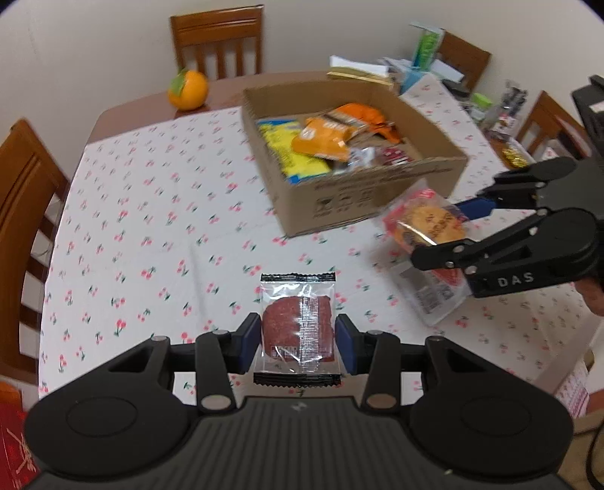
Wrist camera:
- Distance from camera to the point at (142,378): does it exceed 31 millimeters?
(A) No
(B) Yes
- (B) Yes
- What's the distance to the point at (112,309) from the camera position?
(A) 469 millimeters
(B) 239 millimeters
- (B) 239 millimeters
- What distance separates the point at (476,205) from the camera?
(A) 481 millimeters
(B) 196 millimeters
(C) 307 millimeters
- (B) 196 millimeters
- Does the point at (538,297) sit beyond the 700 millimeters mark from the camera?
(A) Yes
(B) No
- (B) No
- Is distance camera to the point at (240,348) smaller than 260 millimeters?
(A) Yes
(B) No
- (A) Yes
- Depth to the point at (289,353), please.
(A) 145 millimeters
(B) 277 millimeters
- (A) 145 millimeters
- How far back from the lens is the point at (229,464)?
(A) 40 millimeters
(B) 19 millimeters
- (A) 40 millimeters
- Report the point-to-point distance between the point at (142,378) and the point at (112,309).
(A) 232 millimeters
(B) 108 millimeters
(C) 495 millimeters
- (A) 232 millimeters
